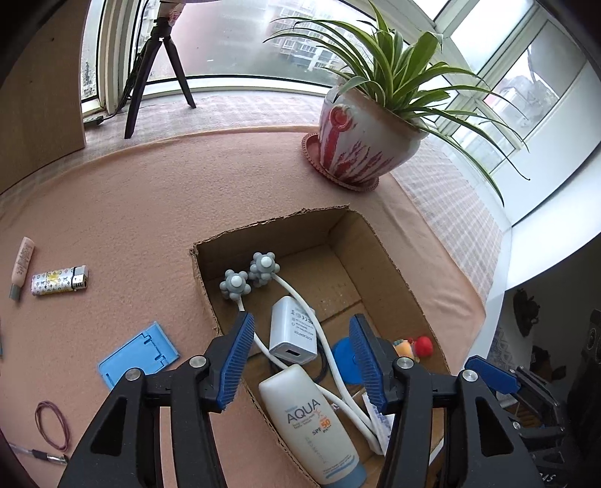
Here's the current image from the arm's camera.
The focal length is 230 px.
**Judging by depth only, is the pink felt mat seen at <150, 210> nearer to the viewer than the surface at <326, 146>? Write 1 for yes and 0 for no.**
1

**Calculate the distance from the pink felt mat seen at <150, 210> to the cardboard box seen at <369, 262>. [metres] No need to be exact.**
The distance is about 0.24 m.

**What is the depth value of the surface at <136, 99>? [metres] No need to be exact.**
0.21 m or so.

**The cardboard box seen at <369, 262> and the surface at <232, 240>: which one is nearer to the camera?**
I'd say the surface at <232, 240>.

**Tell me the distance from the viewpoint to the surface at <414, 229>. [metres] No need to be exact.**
Close to 0.37 m.

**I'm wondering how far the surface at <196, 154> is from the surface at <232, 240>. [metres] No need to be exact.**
About 0.18 m, straight-line.

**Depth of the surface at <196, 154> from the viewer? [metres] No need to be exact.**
0.27 m, roughly.

